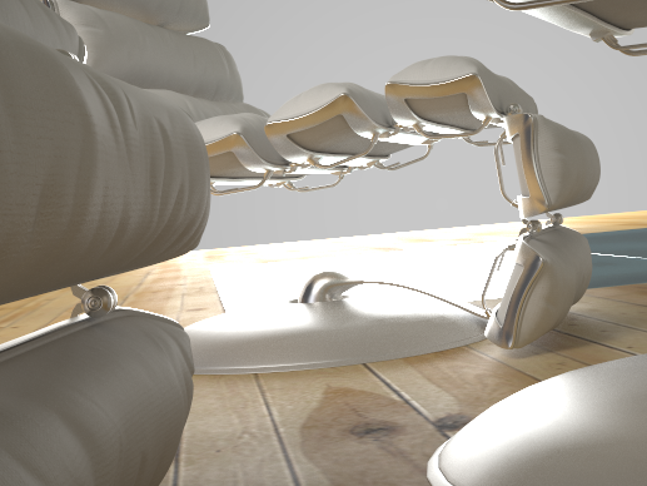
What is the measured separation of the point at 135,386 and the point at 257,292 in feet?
7.33

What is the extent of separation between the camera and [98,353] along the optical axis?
689mm

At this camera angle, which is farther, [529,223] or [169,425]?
[529,223]

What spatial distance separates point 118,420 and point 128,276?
3891 millimetres

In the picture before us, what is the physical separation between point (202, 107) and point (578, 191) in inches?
22.6

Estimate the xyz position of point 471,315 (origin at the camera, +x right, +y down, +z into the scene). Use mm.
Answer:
(220, 107, 1650)

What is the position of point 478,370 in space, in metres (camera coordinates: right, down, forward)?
(0.18, 0.15, 1.31)

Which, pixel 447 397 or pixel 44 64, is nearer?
pixel 44 64

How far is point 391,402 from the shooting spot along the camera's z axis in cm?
116

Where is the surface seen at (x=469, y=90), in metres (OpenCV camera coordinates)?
(0.18, -0.19, 1.36)

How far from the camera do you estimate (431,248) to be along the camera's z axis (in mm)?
4541

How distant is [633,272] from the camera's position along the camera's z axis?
2471mm

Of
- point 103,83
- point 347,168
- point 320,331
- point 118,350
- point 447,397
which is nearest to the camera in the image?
point 103,83

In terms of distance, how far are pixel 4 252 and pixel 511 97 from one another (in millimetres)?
1262

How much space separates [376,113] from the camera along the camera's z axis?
1486mm

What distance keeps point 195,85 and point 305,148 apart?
0.40 m

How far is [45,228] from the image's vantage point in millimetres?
437

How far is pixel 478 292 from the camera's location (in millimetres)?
2329

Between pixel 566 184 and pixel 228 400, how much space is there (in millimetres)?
479

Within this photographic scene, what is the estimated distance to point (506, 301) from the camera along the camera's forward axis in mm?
1381

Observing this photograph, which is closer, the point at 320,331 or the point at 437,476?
the point at 437,476

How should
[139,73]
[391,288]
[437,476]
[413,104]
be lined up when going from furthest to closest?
[391,288]
[139,73]
[413,104]
[437,476]

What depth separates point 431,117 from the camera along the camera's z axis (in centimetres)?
146
